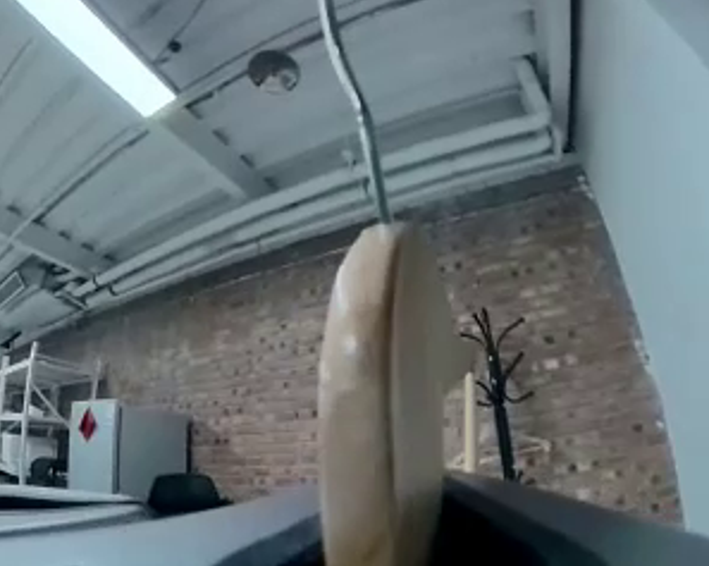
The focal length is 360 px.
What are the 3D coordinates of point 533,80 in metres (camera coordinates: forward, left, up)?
(1.421, -0.798, 0.963)

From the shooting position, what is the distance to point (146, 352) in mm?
2642

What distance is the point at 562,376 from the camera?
1330 millimetres

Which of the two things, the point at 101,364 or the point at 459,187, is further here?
the point at 101,364

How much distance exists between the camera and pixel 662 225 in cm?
91.6

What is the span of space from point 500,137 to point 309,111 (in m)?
0.984

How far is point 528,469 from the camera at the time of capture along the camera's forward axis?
4.134ft

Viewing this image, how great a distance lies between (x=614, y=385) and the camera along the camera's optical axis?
1209 millimetres

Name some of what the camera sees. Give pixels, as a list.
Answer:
- metal hook [328, 3]

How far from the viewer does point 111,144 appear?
6.265ft

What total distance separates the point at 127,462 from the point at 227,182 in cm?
159.8

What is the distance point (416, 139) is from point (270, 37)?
0.885 meters

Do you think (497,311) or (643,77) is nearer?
(643,77)

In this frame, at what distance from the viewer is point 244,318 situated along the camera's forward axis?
2270mm

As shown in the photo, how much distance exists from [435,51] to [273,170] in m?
1.193

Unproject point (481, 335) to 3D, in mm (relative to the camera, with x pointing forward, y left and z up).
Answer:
(1559, -574, -241)

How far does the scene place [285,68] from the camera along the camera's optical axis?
1.177 metres

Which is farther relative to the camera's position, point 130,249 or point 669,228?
point 130,249
